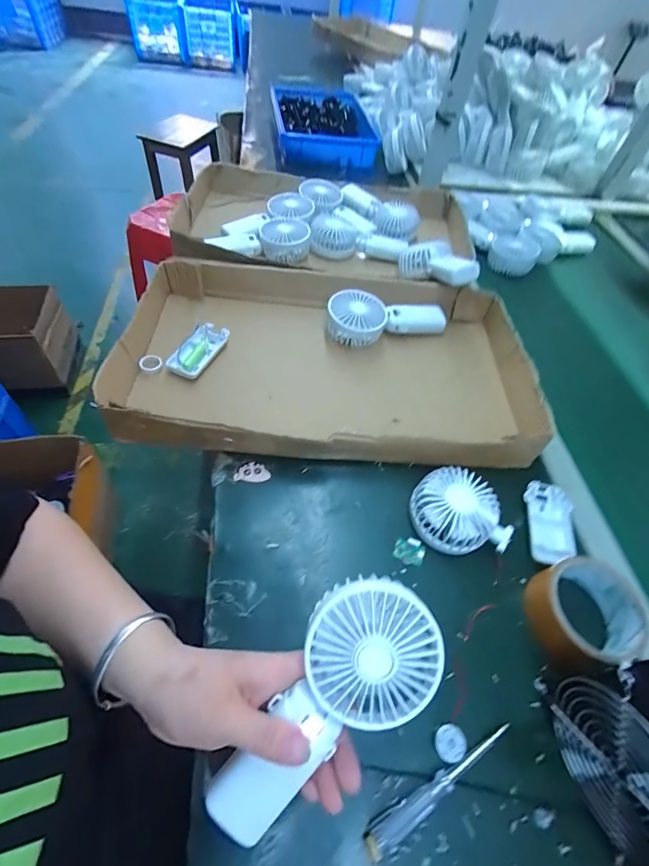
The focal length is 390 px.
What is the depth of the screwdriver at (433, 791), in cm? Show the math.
Edges: (369, 856), (508, 723)
Physical span parallel to the image plane ~ 15.0 cm
Apparent span = sqrt((508 - 369)**2 + (856 - 723)**2) = 192 px
Depth = focal length * physical span / apparent span = 390 * 15.0 / 192 = 30.5 cm
